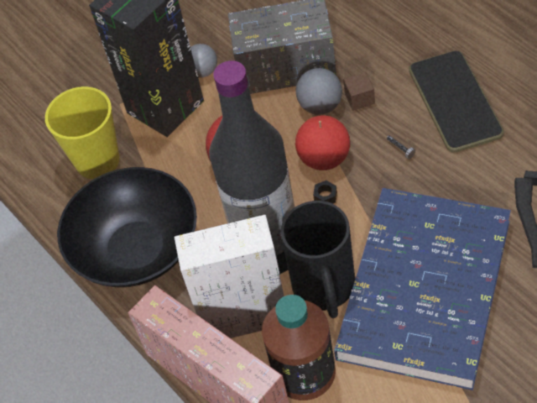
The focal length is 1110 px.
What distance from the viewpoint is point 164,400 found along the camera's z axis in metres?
1.994

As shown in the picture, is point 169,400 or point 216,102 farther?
point 169,400

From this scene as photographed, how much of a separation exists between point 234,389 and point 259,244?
0.142 meters

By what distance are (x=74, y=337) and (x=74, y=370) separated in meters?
0.070

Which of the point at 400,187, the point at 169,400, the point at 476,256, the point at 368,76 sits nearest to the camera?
the point at 476,256

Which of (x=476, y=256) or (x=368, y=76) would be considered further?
(x=368, y=76)

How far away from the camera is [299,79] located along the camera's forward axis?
139.7 cm

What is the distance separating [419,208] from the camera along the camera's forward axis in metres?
1.251

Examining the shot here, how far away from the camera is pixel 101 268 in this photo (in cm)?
127.5

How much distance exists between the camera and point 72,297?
7.031 feet

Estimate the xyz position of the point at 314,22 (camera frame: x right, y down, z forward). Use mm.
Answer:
(56, -219, 1360)

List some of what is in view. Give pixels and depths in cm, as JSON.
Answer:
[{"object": "box", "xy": [149, 60], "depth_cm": 127.8}, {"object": "bottle", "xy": [249, 159], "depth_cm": 108.8}]

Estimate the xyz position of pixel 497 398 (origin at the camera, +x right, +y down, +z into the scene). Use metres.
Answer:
(0.234, 0.200, 1.135)

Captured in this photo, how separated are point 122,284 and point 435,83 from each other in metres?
0.463

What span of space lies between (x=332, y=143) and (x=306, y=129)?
0.035m

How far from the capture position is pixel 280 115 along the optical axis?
54.46 inches

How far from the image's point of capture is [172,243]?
4.217ft

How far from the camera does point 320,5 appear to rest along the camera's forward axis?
1375 mm
